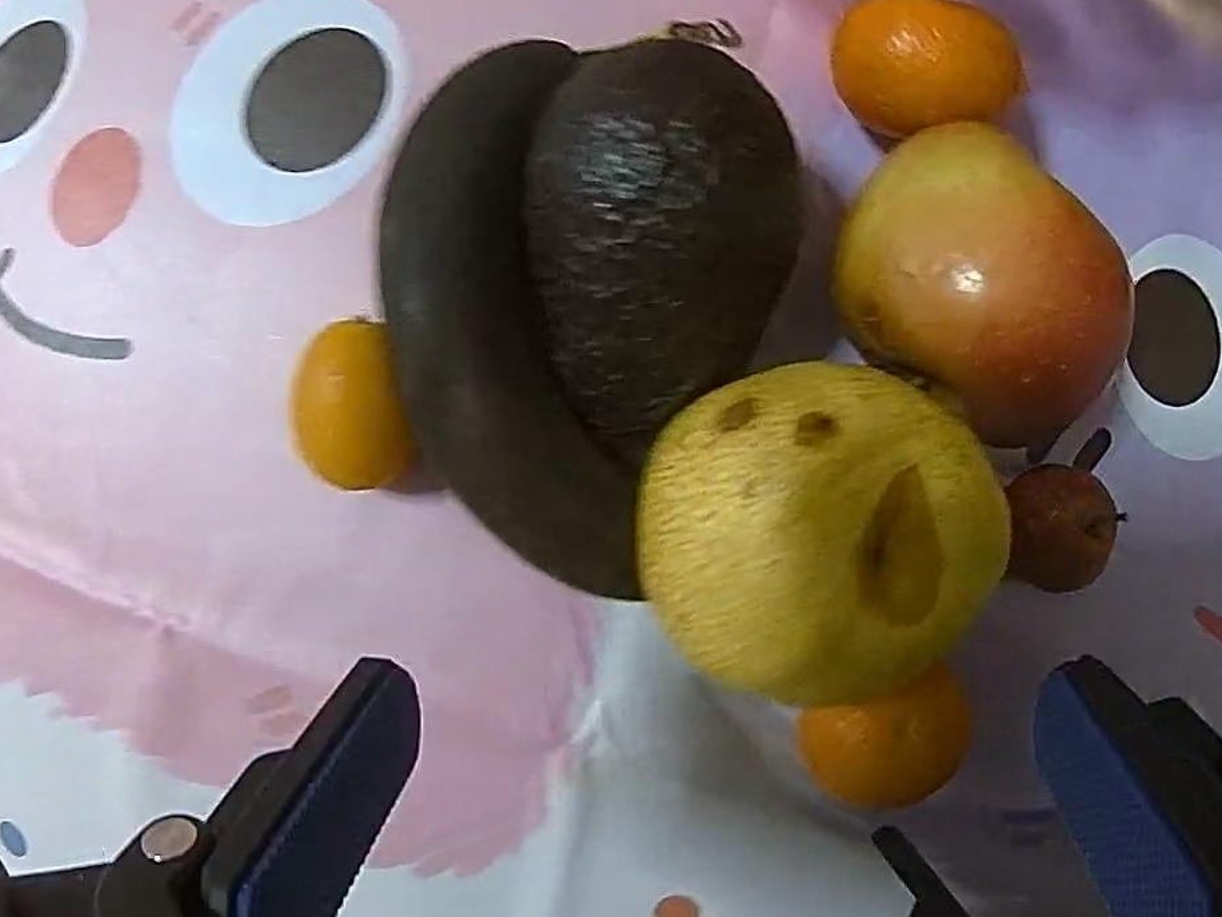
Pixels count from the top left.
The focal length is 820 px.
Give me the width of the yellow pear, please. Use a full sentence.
A grasp on the yellow pear requires a jaw opening of about 6.7 cm.
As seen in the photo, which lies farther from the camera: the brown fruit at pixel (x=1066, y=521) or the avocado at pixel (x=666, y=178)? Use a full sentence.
Ranking the brown fruit at pixel (x=1066, y=521) and the avocado at pixel (x=666, y=178) by depth, the farther comes out as the brown fruit.
